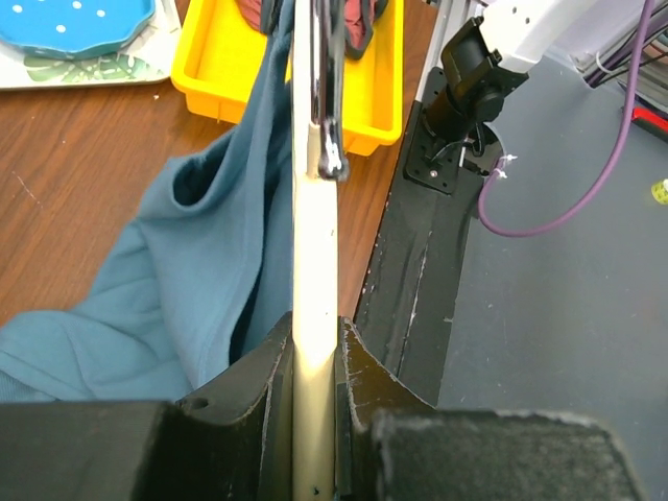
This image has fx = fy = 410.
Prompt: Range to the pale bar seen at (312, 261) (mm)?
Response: Approximately 110 millimeters

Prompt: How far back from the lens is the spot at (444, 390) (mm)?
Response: Approximately 434 millimeters

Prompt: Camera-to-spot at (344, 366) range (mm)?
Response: Approximately 93 millimeters

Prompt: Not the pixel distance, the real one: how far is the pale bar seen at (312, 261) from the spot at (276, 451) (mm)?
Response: Approximately 47 millimeters

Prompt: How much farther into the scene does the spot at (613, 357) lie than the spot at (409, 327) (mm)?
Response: Approximately 74 millimeters

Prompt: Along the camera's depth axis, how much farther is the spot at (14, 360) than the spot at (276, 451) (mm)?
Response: Approximately 219 millimeters

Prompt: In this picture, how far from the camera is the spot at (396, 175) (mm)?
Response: Approximately 511 millimeters

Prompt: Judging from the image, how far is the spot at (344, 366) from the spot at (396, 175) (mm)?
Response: Approximately 441 millimeters

